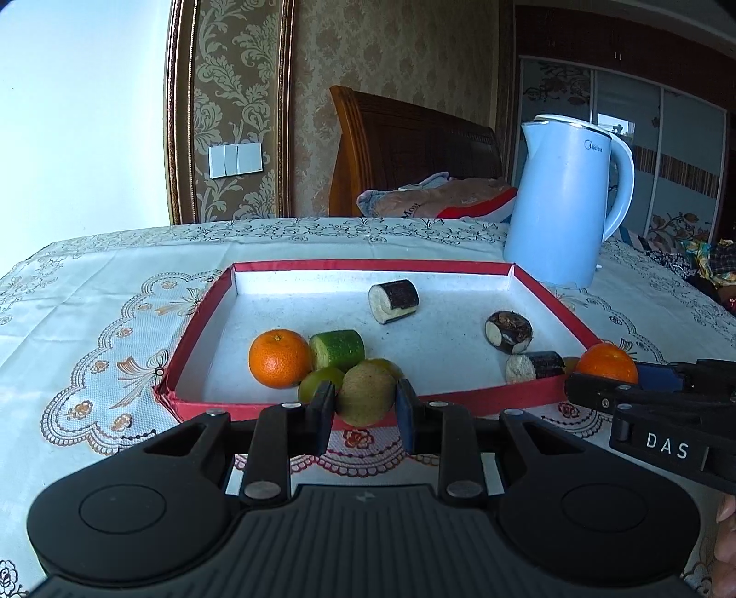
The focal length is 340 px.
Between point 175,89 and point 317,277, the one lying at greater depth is point 175,89.
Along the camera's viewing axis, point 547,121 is 365 millimetres out.
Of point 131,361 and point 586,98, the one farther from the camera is point 586,98.
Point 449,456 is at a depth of 72 millimetres.
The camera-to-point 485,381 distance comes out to 247 millimetres.
